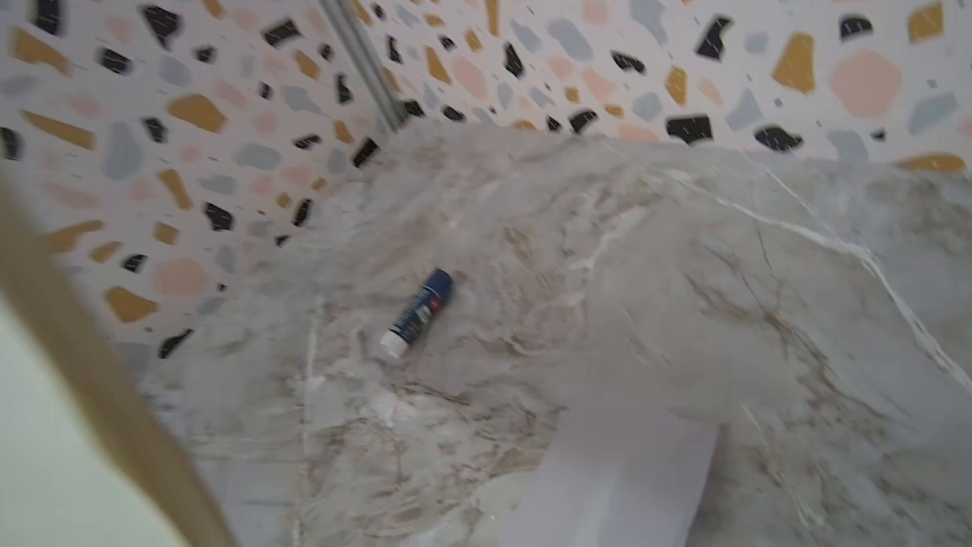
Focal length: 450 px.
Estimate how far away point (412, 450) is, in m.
0.393
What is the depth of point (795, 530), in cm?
28.2
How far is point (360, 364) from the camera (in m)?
0.470
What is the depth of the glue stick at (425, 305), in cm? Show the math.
Actual size ≈ 10.1 cm
Edges: (387, 355), (449, 275)
Apparent size = √((449 − 387)² + (355 − 275)²) = 101 px
Distance from the camera = focal length × actual size / apparent size = 450 × 10.1 / 101 = 45.0 cm
